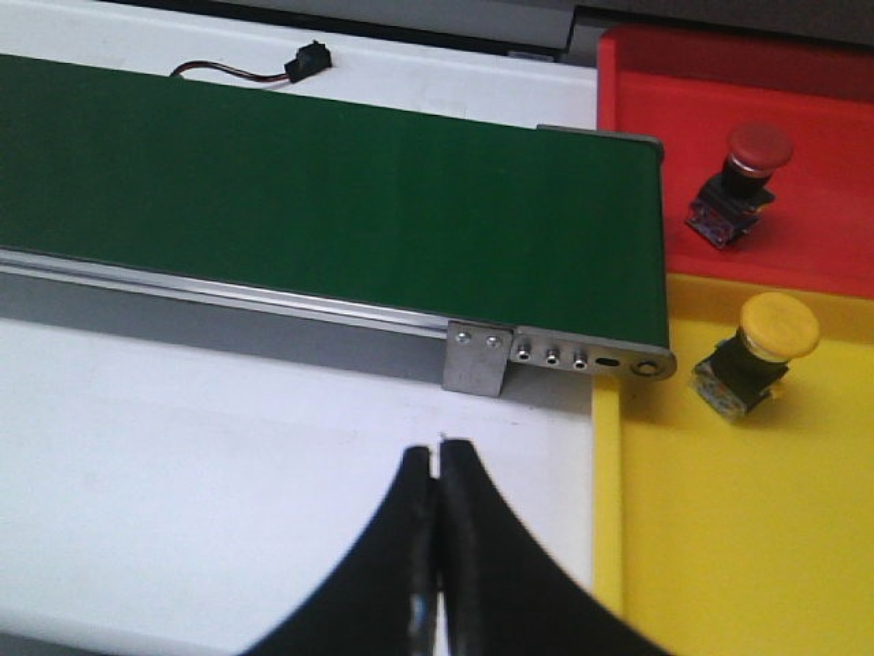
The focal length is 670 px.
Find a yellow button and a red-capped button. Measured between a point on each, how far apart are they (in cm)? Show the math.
Yellow button: pixel (781, 327), depth ≈ 33.0 cm
Red-capped button: pixel (759, 146), depth ≈ 40.2 cm
Offset across the image ≈ 10.8 cm
Depth offset = 40.2 − 33.0 = 7.2 cm
Straight-line distance = √(offset across the image² + depth offset²) = √(10.8² + 7.2²) = 13.0 cm
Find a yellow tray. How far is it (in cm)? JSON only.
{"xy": [735, 526], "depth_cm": 34.8}
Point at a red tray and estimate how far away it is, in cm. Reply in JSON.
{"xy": [680, 88], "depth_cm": 55.4}
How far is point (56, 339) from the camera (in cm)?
40.1
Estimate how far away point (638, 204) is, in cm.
38.3
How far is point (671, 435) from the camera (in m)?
0.38
